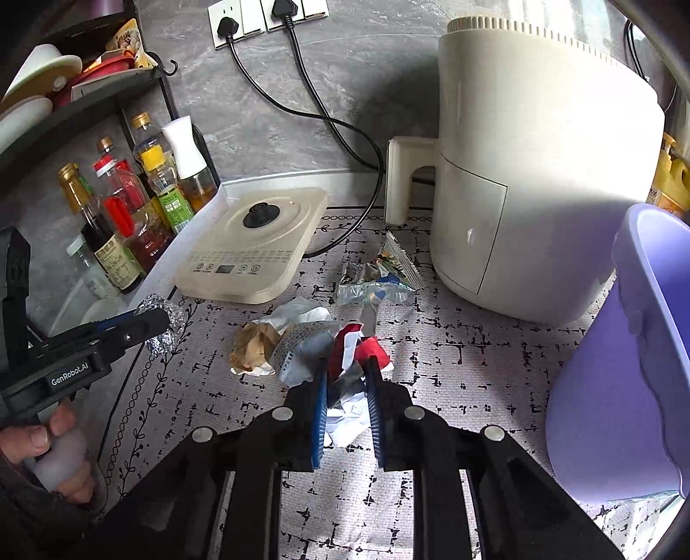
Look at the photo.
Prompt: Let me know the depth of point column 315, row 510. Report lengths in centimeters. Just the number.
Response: 14.5

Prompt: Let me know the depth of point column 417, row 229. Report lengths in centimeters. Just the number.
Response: 33.8

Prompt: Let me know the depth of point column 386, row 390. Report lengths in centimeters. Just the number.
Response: 9.1

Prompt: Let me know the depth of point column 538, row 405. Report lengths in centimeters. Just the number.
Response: 16.8

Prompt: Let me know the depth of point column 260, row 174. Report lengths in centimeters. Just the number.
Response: 40.9

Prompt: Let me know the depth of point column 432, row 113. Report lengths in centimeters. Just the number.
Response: 28.3

